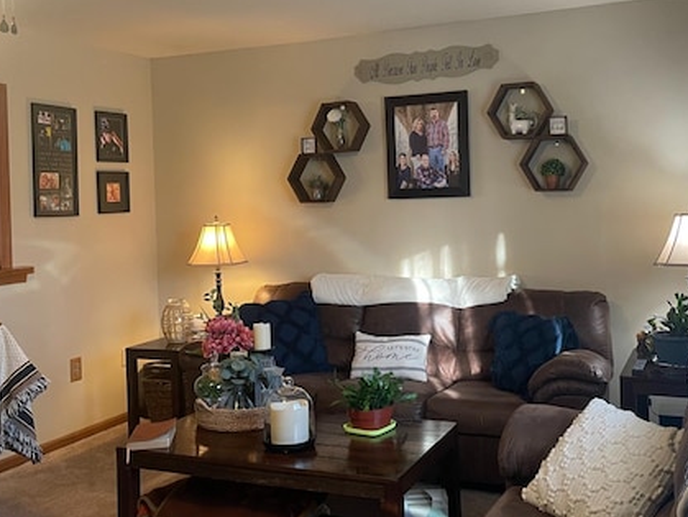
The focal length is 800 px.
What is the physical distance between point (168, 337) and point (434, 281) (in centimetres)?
171

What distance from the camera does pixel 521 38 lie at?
4430 mm

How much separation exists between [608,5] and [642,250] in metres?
1.32

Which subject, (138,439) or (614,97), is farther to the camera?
(614,97)

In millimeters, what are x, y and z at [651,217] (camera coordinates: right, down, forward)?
(1628, -218, 4191)

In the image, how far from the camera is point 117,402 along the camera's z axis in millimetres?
5213

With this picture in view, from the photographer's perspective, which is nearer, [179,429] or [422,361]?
[179,429]

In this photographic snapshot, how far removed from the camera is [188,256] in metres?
5.50

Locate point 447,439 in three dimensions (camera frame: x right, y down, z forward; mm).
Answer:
(402, 699, 3121)

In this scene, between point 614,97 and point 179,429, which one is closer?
point 179,429

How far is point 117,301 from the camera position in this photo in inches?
206

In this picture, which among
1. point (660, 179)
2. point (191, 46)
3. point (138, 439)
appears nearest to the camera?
point (138, 439)

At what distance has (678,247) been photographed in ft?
12.1

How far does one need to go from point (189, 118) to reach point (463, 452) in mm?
2941

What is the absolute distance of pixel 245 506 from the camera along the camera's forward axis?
3.10 m

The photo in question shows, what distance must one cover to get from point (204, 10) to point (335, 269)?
1.77m

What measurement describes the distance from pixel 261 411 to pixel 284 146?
2.29m

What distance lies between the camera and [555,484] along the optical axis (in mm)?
2317

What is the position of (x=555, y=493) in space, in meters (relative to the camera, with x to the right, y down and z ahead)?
(0.61, 0.67, 2.31)

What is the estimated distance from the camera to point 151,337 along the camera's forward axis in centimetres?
556

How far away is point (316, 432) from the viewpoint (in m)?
3.19

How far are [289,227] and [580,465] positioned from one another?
3155 millimetres

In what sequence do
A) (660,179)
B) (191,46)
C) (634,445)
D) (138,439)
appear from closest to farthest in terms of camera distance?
(634,445) → (138,439) → (660,179) → (191,46)
